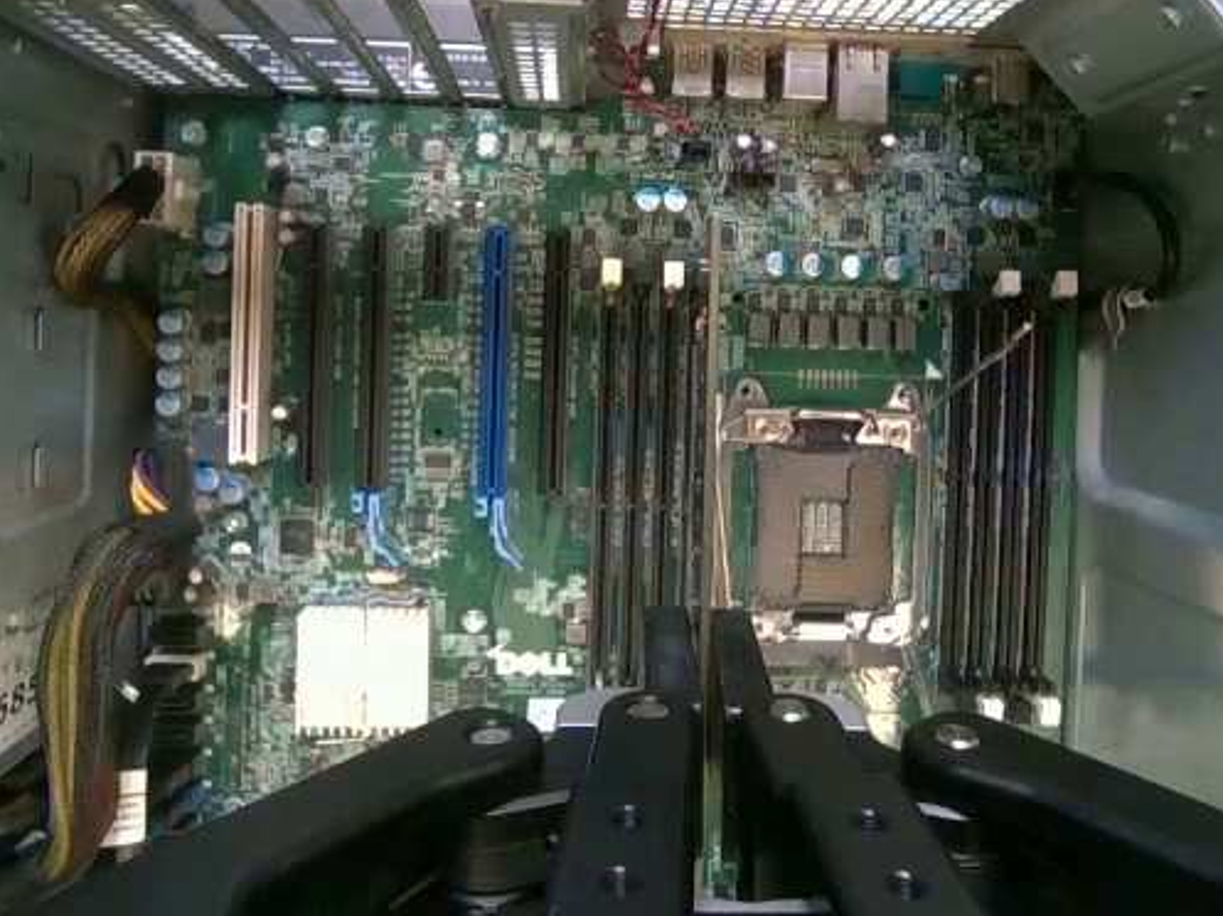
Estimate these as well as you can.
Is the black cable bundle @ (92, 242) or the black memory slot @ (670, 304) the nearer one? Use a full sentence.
In the depth comparison of the black cable bundle @ (92, 242) and the black memory slot @ (670, 304), the closer one is the black cable bundle.
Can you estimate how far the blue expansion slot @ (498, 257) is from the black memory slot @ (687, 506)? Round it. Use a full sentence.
The real-world distance between the black memory slot @ (687, 506) and the blue expansion slot @ (498, 257) is approximately 0.11 meters.
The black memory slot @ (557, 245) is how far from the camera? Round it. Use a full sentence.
From the viewpoint of this photo, the black memory slot @ (557, 245) is 0.33 meters away.
